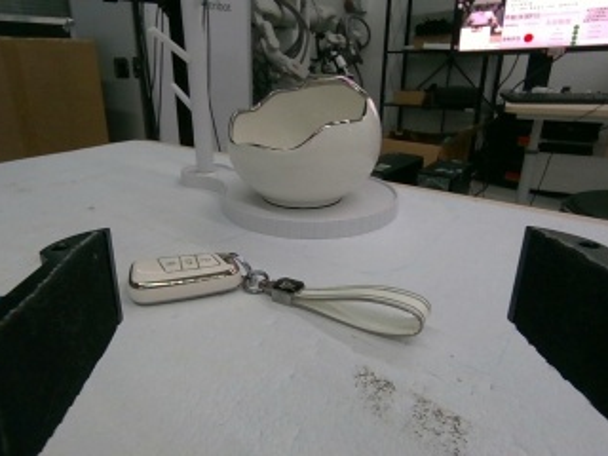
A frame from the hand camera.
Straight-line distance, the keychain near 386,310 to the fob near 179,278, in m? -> About 0.121 m apart.
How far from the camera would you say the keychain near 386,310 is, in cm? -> Roughly 23.4 cm from the viewpoint.
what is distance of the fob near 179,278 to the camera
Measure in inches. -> Estimated at 9.6 in.
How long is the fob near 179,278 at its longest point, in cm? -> I'd guess 6.4 cm.
